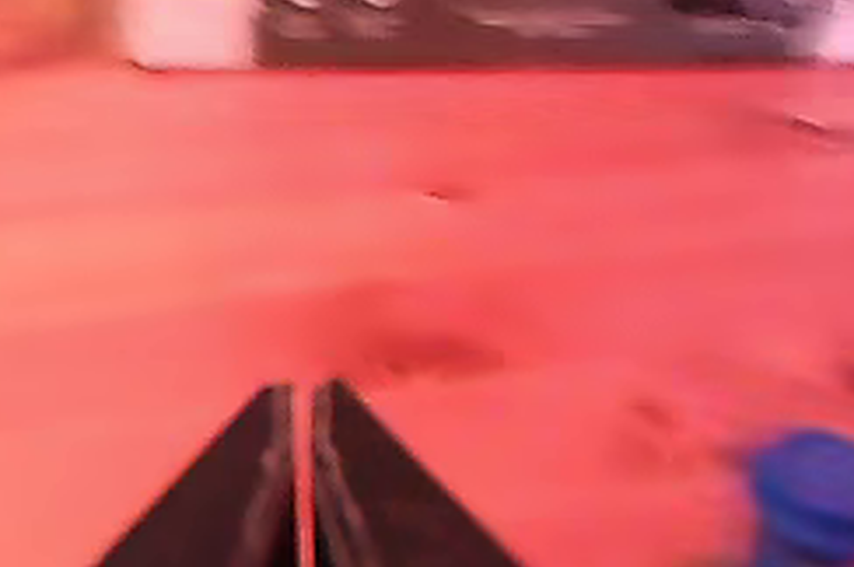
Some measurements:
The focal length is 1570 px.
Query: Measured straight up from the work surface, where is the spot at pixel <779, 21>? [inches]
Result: 0.8 inches
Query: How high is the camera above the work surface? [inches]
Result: 10.5 inches
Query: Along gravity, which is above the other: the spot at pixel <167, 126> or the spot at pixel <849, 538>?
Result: the spot at pixel <849, 538>
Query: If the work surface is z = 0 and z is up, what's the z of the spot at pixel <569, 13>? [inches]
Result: 0.9 inches
